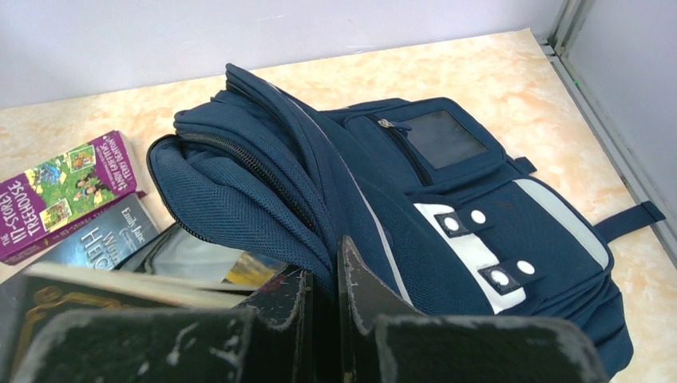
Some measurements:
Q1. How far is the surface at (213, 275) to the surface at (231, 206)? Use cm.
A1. Somewhere around 28.8 cm.

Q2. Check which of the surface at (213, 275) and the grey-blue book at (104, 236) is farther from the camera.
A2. The grey-blue book at (104, 236), it's more distant.

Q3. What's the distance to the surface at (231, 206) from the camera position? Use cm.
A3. That's 12.6 cm.

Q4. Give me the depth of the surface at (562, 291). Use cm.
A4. Approximately 30.0 cm.

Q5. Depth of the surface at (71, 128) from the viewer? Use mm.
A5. It's 610 mm away.

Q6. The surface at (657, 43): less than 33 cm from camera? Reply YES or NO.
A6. NO

